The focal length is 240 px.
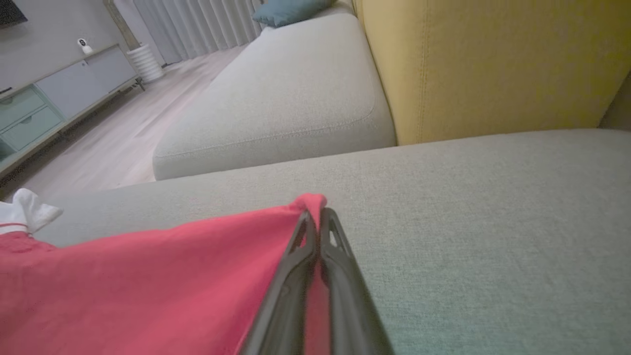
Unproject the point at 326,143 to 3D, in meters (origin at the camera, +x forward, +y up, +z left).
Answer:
(0.470, 0.104, -0.021)

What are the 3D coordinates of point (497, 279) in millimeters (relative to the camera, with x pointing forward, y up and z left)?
(162, -56, -124)

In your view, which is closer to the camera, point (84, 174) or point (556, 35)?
point (556, 35)

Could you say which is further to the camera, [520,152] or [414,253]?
[520,152]

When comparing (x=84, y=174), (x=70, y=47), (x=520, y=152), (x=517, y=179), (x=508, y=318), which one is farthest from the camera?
(x=70, y=47)

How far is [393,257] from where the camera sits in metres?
0.189

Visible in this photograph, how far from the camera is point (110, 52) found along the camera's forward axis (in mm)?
2262

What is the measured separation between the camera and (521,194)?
0.210m

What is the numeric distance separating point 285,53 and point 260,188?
69.1cm

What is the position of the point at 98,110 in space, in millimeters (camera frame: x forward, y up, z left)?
(2535, 940, 2343)

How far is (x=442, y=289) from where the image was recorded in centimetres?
16.5

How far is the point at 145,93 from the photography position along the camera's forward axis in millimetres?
2530

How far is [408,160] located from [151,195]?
362 mm

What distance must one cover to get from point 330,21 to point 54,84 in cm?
221.8

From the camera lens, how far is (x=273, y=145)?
19.12 inches

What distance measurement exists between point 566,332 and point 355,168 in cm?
21.8

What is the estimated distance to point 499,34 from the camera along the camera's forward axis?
28.0 cm

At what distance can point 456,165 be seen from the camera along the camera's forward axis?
0.257 meters

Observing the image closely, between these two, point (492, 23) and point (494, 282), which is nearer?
point (494, 282)

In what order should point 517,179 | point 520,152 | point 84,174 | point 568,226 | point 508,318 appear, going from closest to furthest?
point 508,318, point 568,226, point 517,179, point 520,152, point 84,174

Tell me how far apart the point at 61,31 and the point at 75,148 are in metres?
1.335

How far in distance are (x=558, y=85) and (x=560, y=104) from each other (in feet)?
0.113

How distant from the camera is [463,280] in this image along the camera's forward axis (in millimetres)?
167
